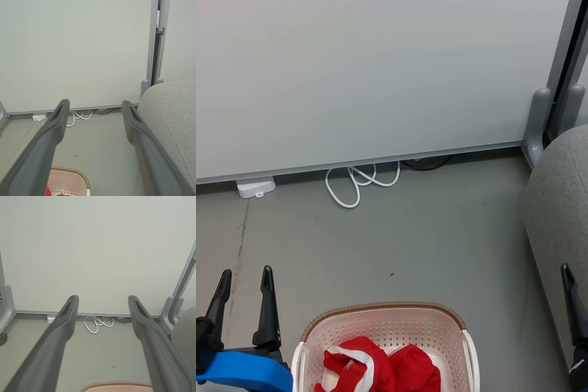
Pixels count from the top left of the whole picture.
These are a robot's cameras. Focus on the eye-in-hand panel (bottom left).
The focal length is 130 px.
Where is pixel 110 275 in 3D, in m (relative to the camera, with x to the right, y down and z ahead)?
(0.067, -0.099, 0.719)

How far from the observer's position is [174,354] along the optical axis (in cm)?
5.7

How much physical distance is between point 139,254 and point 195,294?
50.2 cm

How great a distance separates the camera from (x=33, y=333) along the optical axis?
0.744 m

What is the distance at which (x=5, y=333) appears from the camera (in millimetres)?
679

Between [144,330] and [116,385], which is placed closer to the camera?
[144,330]

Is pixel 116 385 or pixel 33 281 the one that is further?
pixel 33 281

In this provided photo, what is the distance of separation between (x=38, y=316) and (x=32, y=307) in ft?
0.361

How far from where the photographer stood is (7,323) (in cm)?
71.3

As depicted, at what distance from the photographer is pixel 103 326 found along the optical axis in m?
0.852

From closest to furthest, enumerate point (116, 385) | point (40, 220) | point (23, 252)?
point (116, 385)
point (40, 220)
point (23, 252)

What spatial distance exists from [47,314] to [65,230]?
48.2 cm

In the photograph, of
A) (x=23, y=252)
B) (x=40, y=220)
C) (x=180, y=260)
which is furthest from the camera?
(x=180, y=260)

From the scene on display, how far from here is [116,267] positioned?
69.9 centimetres

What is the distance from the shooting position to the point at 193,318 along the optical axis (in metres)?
0.538

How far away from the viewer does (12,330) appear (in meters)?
0.744

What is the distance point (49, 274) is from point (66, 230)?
0.769ft

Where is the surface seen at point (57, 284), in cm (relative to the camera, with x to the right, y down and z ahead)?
(-21.6, -5.0, 72.4)

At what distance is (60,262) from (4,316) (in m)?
0.414

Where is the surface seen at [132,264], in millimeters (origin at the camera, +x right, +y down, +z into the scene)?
(186, -157, 696)

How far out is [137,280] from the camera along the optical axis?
744mm

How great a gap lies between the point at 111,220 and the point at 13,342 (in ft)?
2.473
